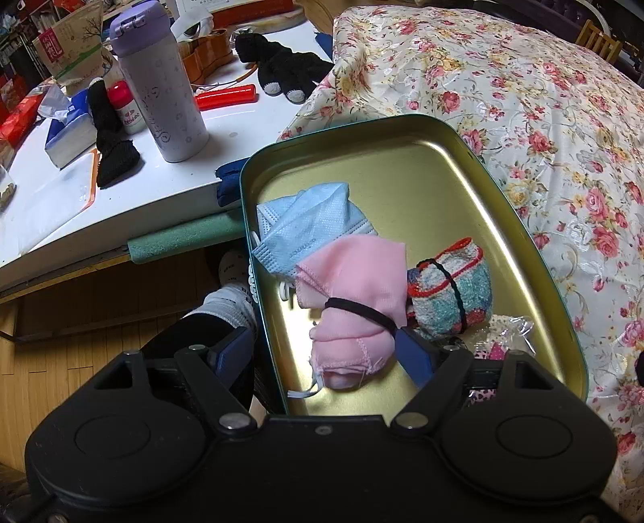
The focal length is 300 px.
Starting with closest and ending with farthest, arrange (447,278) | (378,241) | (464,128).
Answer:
(447,278)
(378,241)
(464,128)

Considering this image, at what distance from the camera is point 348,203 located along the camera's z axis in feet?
0.665

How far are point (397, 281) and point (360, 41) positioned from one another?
1.111 feet

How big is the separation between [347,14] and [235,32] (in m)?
0.236

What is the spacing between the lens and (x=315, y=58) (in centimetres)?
36.7

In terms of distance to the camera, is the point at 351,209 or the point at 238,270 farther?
the point at 238,270

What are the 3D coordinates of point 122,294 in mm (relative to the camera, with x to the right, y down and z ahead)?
(-431, 68, 532)

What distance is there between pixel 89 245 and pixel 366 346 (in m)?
0.355

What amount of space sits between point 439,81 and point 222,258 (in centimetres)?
39.9

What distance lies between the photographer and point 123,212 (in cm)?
27.7

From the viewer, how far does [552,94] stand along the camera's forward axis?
221 mm

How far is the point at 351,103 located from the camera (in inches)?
9.96

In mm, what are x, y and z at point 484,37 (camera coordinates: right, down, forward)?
(234, -329, 300)

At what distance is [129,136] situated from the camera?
13.12 inches

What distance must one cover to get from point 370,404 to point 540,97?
33.6 cm

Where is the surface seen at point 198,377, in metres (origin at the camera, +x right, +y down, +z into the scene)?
(-0.037, 0.033, 0.077)

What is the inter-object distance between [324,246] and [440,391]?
12.8 cm

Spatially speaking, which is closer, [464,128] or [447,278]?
[447,278]

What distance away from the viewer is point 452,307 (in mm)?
160

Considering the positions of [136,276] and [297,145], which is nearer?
[297,145]

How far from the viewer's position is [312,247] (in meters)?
0.193

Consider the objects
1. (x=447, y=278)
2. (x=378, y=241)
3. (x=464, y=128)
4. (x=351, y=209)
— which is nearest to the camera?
(x=447, y=278)

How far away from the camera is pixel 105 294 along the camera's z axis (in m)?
0.530
